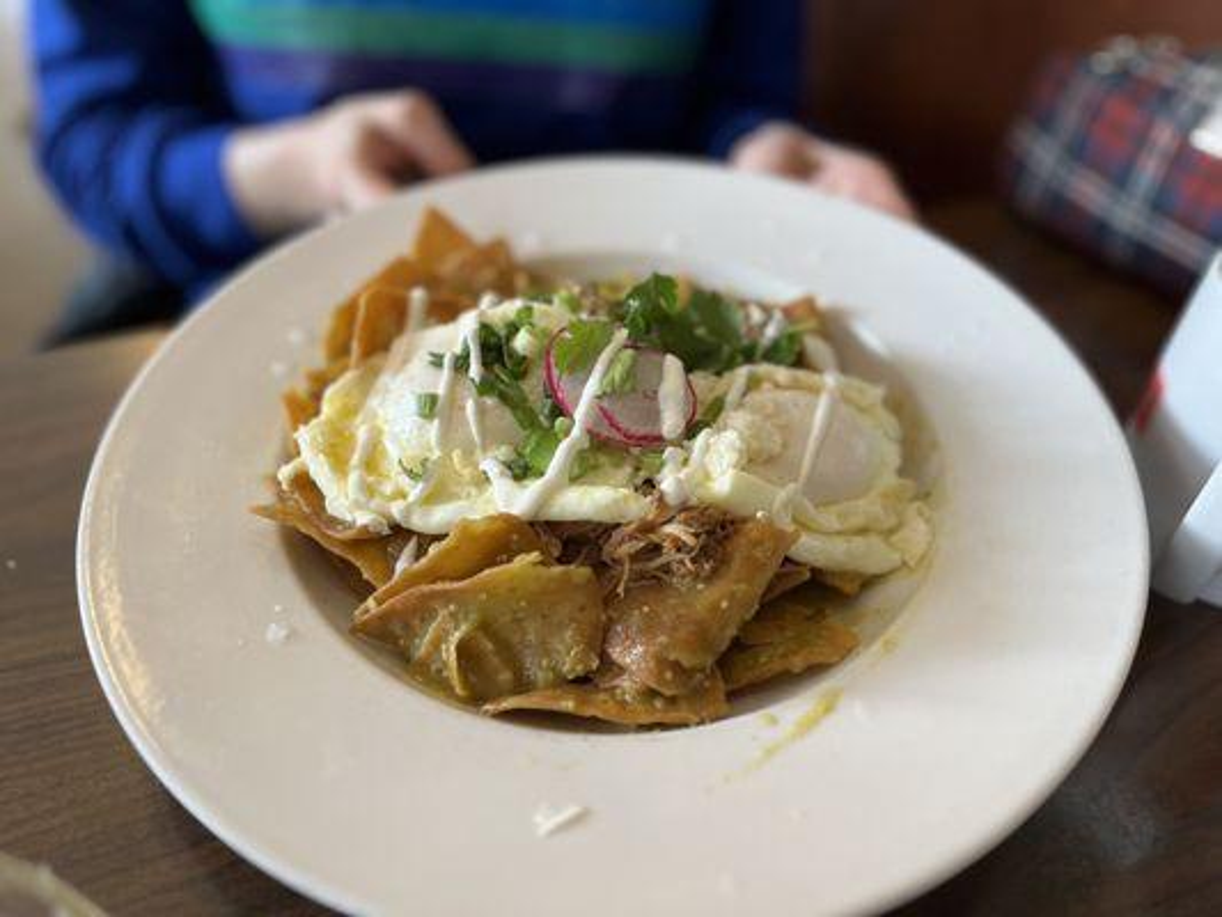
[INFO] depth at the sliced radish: 42.5 cm
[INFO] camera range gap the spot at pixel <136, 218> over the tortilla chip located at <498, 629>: 20.7 cm
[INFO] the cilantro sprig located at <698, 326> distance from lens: 46.6 cm
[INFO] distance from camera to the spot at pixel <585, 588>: 40.4 cm
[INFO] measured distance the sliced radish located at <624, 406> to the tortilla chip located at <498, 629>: 6.4 cm
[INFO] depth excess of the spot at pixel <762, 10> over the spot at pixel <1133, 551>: 23.6 cm
